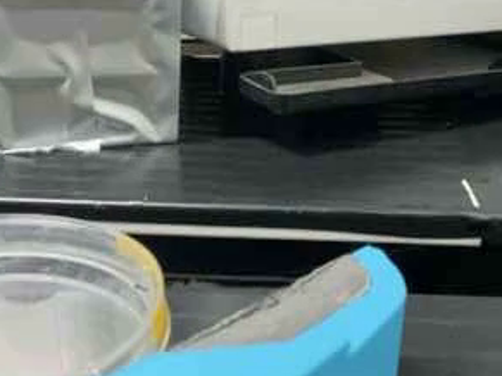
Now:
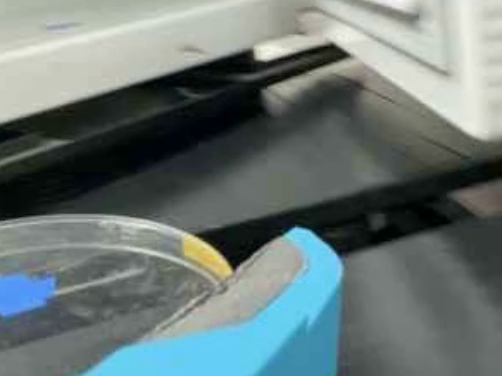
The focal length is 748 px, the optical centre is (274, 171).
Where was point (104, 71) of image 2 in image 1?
[441, 14]
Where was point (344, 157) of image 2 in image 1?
out of view
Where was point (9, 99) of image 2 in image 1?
[349, 21]
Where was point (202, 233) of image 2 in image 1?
out of view
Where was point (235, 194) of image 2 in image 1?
out of view
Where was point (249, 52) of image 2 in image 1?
out of view
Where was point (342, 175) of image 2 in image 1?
out of view
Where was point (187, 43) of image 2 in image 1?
out of view
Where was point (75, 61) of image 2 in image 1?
out of view
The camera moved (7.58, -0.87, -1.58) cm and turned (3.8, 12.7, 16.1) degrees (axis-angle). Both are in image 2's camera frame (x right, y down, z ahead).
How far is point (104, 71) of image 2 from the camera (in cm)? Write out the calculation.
Same point in image 1: (441, 14)
Lens distortion: small
With the camera's turn undone = (441, 14) rotated by (-3.8, -12.7, -16.1) degrees = (232, 51)
Shift in x = 232 - 104 = 128 px
Pixels from centre = 232 - 274 = -42 px
Depth = (focal length * move right - pixels from centre * move ahead) / shift = (748 * 7.58 - (-42) * (-1.58)) / 128 = (5669.84 - 66.36) / 128 = 5603.48 / 128 = 43.8 cm
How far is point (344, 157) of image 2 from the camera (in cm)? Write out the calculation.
Same point in image 1: out of view, so can't triangulate
Depth by eye ~ 38.6 cm
